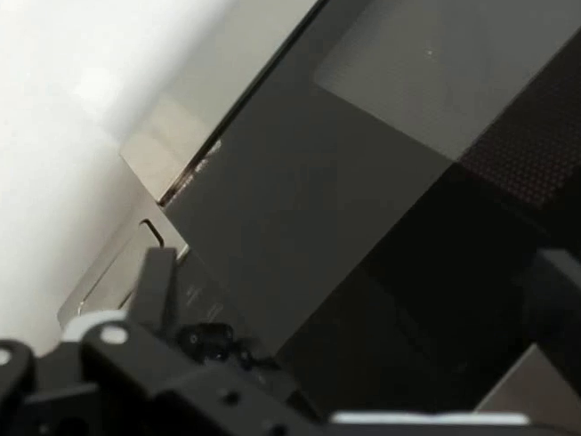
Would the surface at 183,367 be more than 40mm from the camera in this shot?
Yep
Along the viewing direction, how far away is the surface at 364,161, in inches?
9.6in
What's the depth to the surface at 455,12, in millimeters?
248mm
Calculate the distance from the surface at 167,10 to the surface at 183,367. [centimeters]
28.2cm
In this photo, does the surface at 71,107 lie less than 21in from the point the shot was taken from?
Yep
